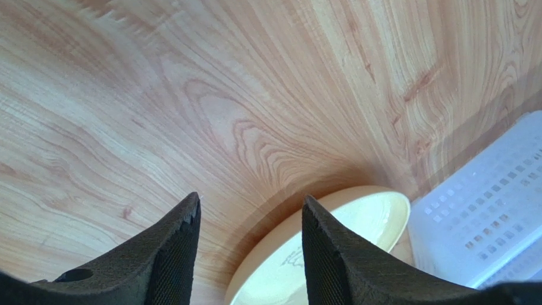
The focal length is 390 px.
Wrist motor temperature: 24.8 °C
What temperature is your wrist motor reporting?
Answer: 24.8 °C
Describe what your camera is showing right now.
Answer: Two black gripper fingers are over a light wood-grain surface, with a cream-coloured dish at the bottom and a white plastic container with slots at the right.
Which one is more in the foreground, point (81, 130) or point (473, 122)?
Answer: Point (81, 130) is nearer the lens.
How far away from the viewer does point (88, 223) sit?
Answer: The camera is 20.1 centimeters from point (88, 223).
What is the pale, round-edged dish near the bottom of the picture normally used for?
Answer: Holding or serving food
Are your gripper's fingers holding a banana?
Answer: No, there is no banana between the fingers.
